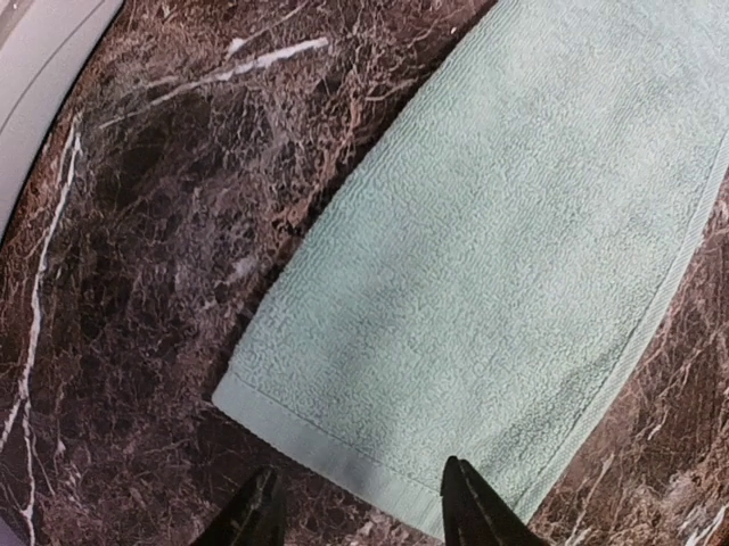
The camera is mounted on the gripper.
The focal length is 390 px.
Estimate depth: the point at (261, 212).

14.4 centimetres

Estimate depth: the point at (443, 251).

13.4 centimetres

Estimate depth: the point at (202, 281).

14.6 centimetres

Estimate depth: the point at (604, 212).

12.5 centimetres

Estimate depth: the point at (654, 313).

12.4 centimetres

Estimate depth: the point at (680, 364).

12.4 centimetres

